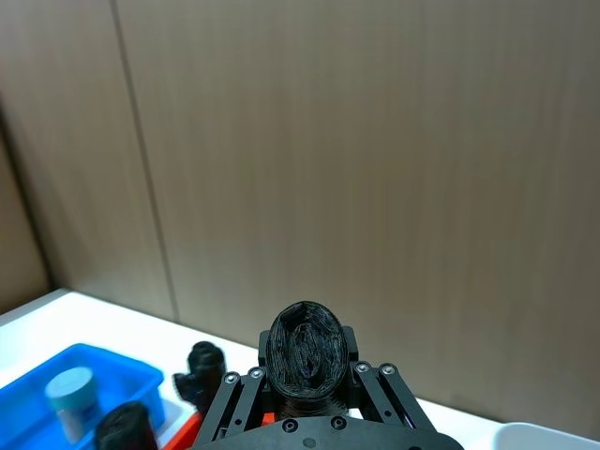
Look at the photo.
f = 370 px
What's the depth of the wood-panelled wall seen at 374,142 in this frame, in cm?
Depth: 41.5 cm.
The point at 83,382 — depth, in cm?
Approximately 43.9 cm.
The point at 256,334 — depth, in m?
Its depth is about 0.609 m.
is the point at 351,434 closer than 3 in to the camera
No.
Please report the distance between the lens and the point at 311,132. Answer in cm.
Maybe 44.8 cm.
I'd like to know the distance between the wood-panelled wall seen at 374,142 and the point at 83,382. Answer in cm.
I'd say 44.5 cm.
